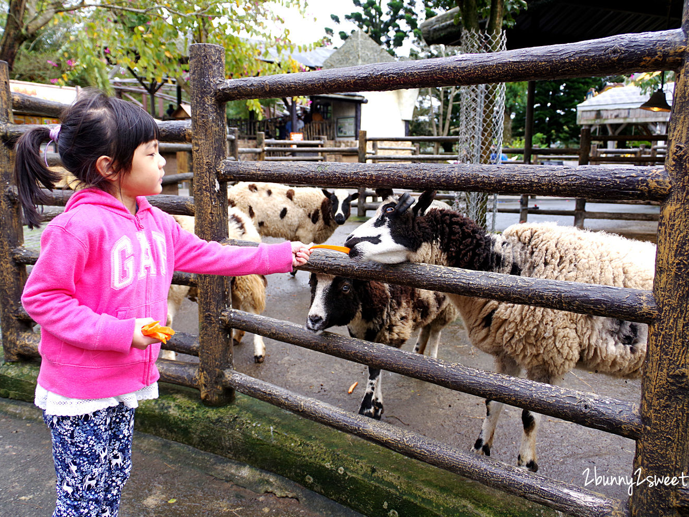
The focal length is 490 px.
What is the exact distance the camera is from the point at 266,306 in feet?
17.9

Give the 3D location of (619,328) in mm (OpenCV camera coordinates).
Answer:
(1340, 341, 2400)

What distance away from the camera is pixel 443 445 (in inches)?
80.3

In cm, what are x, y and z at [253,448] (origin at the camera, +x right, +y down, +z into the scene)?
(-47, 98, 251)

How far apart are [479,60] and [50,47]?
74.5 ft

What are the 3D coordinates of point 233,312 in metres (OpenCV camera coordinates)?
(-0.60, 0.29, 2.62)

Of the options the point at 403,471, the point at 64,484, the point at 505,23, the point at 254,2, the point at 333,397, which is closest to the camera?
the point at 64,484

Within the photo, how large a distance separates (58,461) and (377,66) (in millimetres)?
1831

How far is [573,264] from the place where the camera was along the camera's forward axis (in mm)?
2523

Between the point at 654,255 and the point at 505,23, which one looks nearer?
the point at 654,255

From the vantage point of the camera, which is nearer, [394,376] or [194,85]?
[194,85]

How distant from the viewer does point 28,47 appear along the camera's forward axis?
1901 centimetres

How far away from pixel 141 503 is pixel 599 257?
256cm

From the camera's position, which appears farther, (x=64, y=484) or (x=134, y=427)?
(x=134, y=427)

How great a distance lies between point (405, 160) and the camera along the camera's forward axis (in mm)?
11735

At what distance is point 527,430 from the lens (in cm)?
258

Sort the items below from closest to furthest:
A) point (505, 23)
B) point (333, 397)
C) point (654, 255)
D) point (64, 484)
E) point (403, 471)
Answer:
1. point (64, 484)
2. point (403, 471)
3. point (654, 255)
4. point (333, 397)
5. point (505, 23)

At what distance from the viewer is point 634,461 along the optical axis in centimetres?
164

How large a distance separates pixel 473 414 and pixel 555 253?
50.9 inches

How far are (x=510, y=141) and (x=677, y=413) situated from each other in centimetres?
3041

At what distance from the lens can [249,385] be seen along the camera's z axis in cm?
255

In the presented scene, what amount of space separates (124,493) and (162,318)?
1174mm

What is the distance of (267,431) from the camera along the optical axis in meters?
2.50
